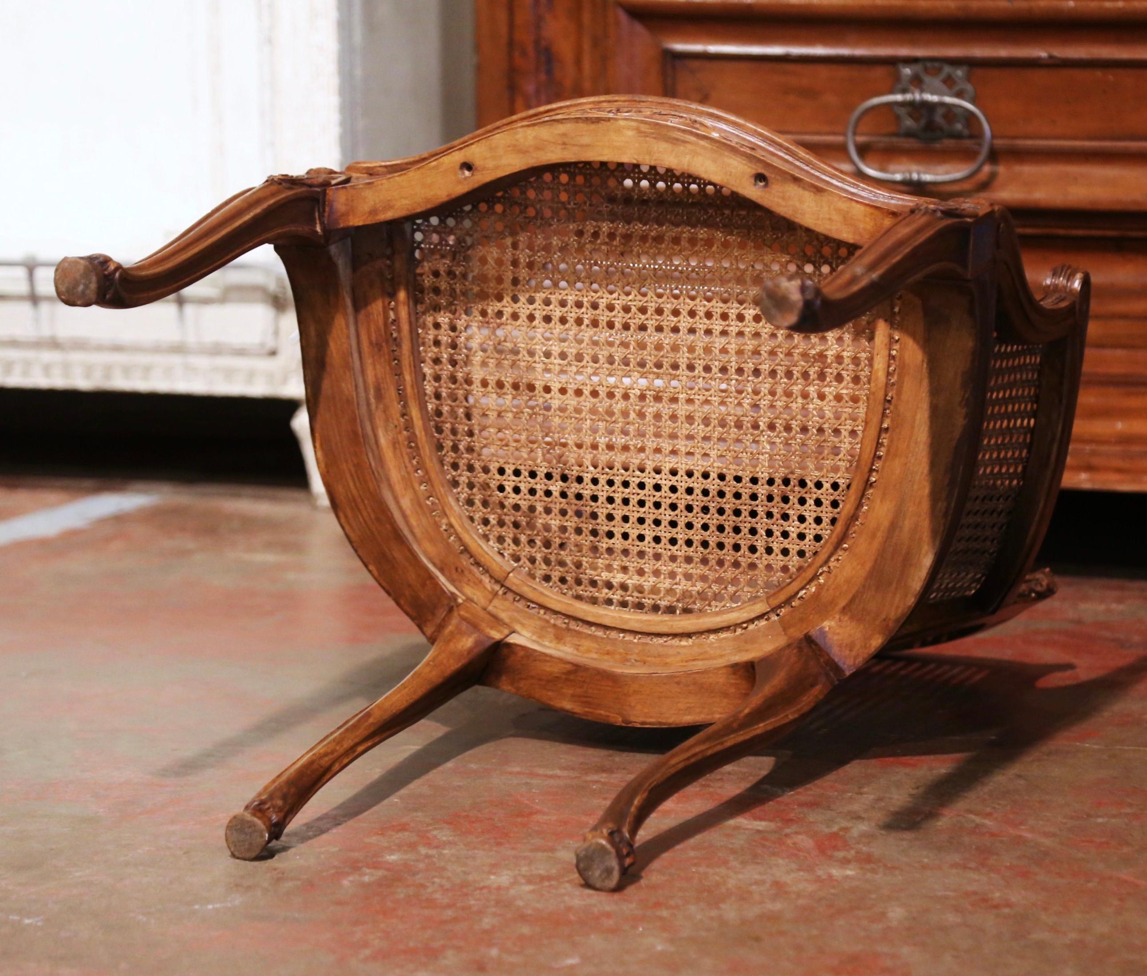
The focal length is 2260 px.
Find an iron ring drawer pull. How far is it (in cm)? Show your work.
Location: (914, 172)
Opposite edges: (844, 136), (991, 141)
Apparent size = sqrt((991 - 844)**2 + (141 - 136)**2) = 147 px
True size ~ 14.9 cm
Distance = focal length * true size / apparent size = 2260 * 14.9 / 147 = 229.1 cm
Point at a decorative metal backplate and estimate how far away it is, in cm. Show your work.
Location: (934, 113)
Opposite edges: (927, 61), (939, 139)
Apparent size = sqrt((939 - 927)**2 + (139 - 61)**2) = 79 px
True size ~ 8.1 cm
Distance = focal length * true size / apparent size = 2260 * 8.1 / 79 = 231.7 cm
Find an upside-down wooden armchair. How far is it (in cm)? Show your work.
Location: (650, 419)
Opposite edges: (64, 298), (1060, 467)
Apparent size = sqrt((1060 - 64)**2 + (467 - 298)**2) = 1010 px
True size ~ 69.5 cm
Distance = focal length * true size / apparent size = 2260 * 69.5 / 1010 = 155.5 cm
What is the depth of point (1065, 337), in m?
1.611
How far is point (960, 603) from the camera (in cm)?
164.7
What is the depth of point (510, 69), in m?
2.516
